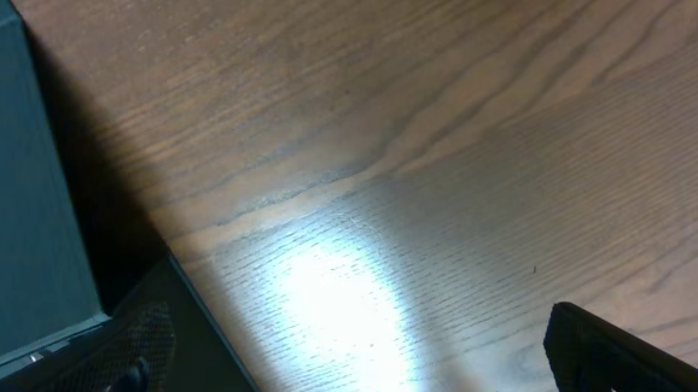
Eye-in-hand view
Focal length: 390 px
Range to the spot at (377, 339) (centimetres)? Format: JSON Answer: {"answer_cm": 31.0}
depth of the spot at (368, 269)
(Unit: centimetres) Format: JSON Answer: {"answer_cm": 29.0}
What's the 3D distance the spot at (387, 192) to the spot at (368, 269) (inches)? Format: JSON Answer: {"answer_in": 2.4}
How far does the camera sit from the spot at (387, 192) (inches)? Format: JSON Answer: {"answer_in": 10.7}
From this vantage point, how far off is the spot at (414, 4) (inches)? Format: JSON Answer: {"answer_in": 9.3}
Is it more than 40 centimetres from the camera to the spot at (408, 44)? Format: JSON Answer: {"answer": false}
